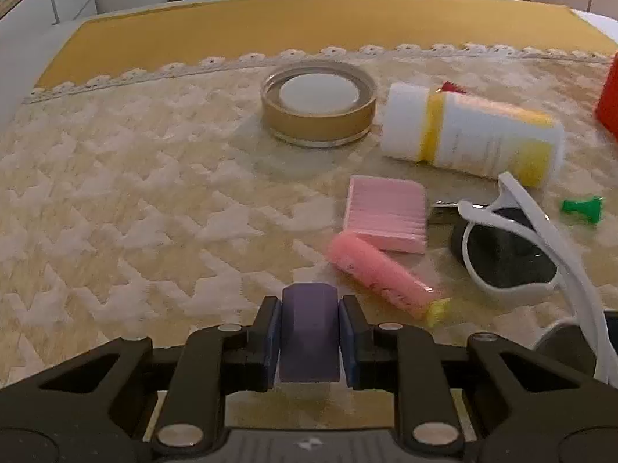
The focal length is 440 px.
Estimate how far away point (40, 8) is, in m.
0.66
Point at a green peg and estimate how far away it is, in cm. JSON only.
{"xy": [582, 207], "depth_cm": 22.0}
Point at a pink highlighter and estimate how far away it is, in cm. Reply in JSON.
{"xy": [380, 272], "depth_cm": 18.5}
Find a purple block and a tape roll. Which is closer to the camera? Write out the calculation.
Purple block: at (308, 329), depth ≈ 13.8 cm
Tape roll: at (319, 101), depth ≈ 27.0 cm
Compare the depths: 13.8 < 27.0
Answer: purple block
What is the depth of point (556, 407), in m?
0.06
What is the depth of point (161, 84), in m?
0.33
